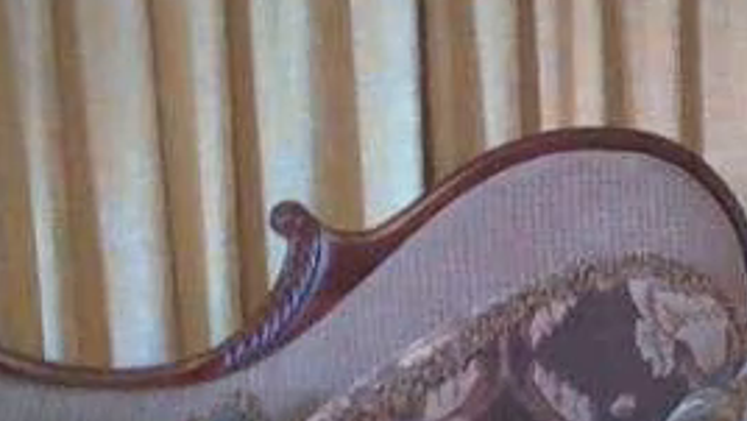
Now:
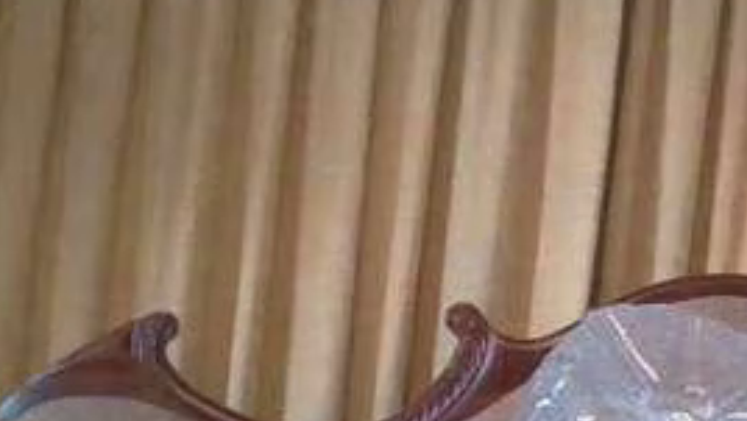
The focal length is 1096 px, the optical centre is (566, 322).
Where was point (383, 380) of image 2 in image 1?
[215, 301]
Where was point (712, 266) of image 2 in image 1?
[546, 125]
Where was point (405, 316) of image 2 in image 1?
[228, 230]
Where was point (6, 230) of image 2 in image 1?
out of view
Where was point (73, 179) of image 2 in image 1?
out of view
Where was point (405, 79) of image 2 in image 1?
out of view
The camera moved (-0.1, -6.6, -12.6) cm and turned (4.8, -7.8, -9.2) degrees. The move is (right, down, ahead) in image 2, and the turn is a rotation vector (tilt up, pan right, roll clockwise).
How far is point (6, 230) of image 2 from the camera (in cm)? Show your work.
Same point in image 1: out of view, so can't triangulate
Estimated depth ≈ 251.0 cm
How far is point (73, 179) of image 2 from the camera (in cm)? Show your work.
Same point in image 1: out of view, so can't triangulate
Estimated depth ≈ 249.9 cm
